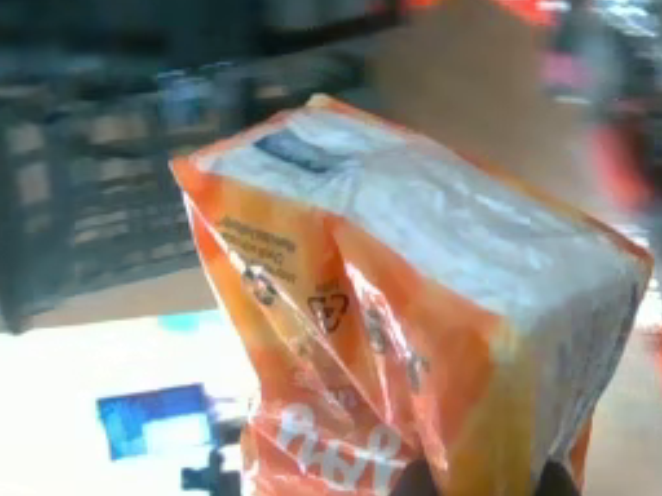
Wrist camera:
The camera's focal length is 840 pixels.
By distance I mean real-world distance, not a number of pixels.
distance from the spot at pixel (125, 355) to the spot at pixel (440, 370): 307.7 cm
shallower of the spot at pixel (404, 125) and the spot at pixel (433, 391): the spot at pixel (433, 391)
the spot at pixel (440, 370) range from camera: 8.4 cm
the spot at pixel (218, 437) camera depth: 293.6 cm
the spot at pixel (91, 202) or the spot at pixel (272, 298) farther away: the spot at pixel (91, 202)
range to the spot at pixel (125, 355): 306.2 cm
